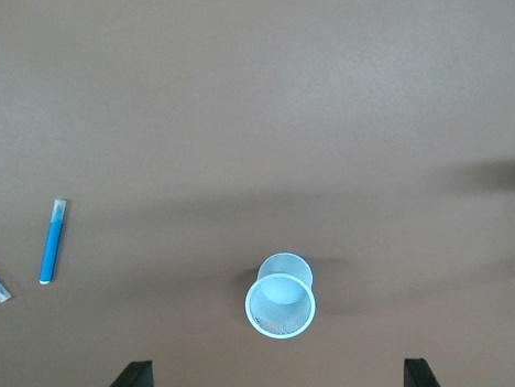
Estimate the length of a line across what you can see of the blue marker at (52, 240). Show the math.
Real size ≈ 13.0 cm
Endpoints: (44, 283), (61, 199)
Size in pixels = √((61 - 44)² + (283 - 199)²) = 86 px
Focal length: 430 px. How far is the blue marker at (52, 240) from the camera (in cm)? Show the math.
Distance = focal length · real size / size in pixels = 430 · 13.0 / 86 = 65.0 cm
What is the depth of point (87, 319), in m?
0.66
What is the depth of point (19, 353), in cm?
67.3
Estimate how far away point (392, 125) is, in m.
0.60
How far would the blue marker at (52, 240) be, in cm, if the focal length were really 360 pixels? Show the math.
Distance = focal length · real size / size in pixels = 360 · 13.0 / 86 = 54.4 cm
